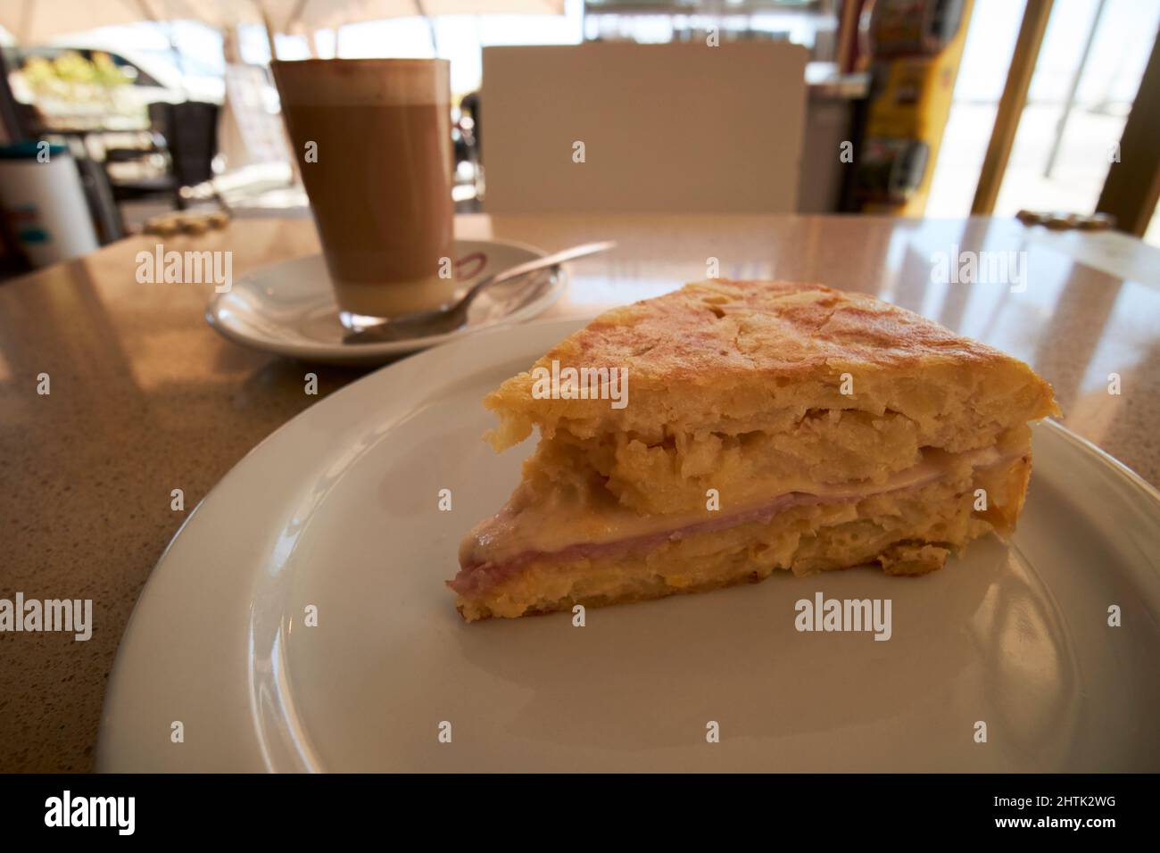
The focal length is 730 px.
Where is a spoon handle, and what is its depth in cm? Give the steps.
Location: (534, 266)
Edge pixels: (456, 305), (613, 240)
Apparent span = √((613 - 456)² + (305 - 240)²) = 170 px
Physical span ≈ 7.4 cm
Distance from the camera = focal length × physical span / apparent span = 730 × 7.4 / 170 = 31.8 cm
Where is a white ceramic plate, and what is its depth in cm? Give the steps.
Location: (317, 324)
Edge pixels: (209, 320), (564, 282)
Apparent span = √((564 - 209)² + (320 - 282)²) = 357 px
Physical span ≈ 14.8 cm
Distance from the camera = focal length × physical span / apparent span = 730 × 14.8 / 357 = 30.3 cm
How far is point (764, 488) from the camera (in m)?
0.20
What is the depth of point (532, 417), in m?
0.19
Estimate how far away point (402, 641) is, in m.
0.17
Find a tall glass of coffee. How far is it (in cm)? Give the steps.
Location: (377, 178)
Edge pixels: (354, 59), (402, 312)
Apparent span = √((402 - 354)² + (312 - 59)²) = 258 px
Physical span ≈ 9.6 cm
Distance from the camera = focal length × physical span / apparent span = 730 × 9.6 / 258 = 27.2 cm
